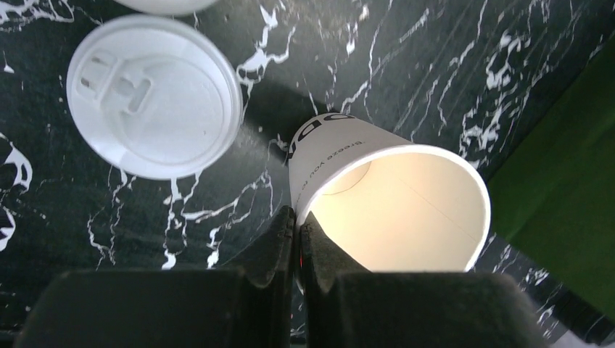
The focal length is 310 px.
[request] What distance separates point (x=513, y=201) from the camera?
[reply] Roughly 285 mm
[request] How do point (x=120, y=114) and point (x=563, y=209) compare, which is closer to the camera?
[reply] Point (x=120, y=114)
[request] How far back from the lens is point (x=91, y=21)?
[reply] Roughly 162 mm
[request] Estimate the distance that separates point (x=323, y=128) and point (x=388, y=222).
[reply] Roughly 66 mm
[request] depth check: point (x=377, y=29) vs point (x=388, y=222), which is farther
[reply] Point (x=377, y=29)
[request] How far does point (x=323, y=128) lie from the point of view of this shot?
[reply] Roughly 185 mm
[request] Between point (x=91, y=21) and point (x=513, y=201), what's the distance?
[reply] Roughly 345 mm
